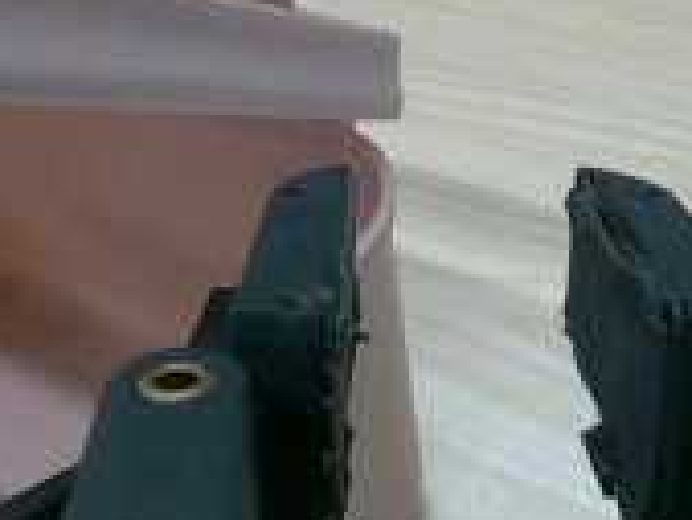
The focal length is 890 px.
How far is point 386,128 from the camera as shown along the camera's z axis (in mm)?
397

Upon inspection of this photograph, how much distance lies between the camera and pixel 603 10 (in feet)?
1.440

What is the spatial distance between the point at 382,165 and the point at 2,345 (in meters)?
0.210

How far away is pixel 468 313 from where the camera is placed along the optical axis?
0.320 metres

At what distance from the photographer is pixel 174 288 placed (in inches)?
12.06

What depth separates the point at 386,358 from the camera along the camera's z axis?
20.4 cm

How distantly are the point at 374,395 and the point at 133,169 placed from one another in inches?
4.29

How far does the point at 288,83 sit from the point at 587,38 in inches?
12.46

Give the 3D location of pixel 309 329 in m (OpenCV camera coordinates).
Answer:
(-0.003, 0.006, 0.075)

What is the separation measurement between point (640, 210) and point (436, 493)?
0.198m

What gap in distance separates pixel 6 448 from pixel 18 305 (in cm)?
6.3

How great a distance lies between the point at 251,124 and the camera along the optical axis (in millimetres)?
214

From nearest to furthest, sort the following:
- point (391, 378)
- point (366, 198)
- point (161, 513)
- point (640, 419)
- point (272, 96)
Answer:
point (161, 513) < point (640, 419) < point (272, 96) < point (366, 198) < point (391, 378)

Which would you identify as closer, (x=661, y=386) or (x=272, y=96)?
(x=661, y=386)

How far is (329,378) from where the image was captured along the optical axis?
3.08 inches

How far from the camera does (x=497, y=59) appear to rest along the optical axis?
0.422 m

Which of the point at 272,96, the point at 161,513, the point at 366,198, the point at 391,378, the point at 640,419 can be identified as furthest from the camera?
the point at 391,378

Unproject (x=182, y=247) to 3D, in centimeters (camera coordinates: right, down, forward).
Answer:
(-5.1, -0.4, 28.3)

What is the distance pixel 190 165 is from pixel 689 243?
0.591ft

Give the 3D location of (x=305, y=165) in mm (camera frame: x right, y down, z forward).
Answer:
(-9, -23, 212)

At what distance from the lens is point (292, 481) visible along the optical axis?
0.080m

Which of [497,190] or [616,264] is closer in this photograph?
[616,264]

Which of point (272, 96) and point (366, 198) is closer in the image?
point (272, 96)
